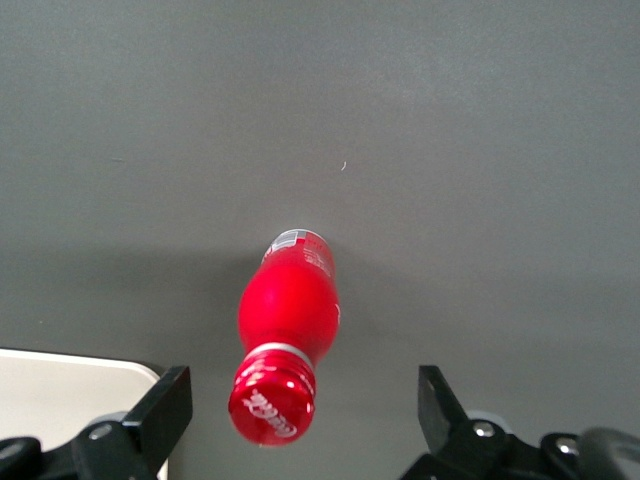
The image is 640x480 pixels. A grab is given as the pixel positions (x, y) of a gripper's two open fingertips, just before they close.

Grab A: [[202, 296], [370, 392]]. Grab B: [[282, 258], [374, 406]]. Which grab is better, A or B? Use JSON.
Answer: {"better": "A", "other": "slips"}

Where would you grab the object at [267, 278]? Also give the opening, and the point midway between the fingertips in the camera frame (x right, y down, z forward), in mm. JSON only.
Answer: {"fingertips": [[216, 332], [344, 351]], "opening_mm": 51, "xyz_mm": [-17, 40, 150]}

